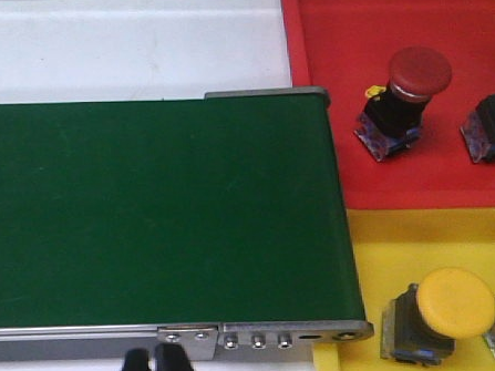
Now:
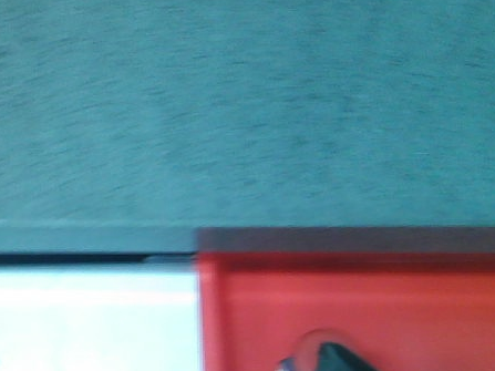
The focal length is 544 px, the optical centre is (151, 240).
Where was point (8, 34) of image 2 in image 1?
out of view
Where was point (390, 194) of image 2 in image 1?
out of view
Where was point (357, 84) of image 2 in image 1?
out of view
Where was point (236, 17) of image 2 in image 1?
out of view
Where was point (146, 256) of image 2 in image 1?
out of view
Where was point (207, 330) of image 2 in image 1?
[293, 8]
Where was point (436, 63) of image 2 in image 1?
out of view
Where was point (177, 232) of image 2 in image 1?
out of view
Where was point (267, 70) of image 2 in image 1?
out of view
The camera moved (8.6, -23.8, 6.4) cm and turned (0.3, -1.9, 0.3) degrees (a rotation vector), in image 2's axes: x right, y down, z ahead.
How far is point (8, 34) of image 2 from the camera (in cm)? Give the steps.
Same point in image 1: out of view, so can't triangulate
Estimated depth ≈ 40.2 cm
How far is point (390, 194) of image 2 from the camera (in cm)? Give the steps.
Same point in image 1: out of view, so can't triangulate
Estimated depth ≈ 32.6 cm
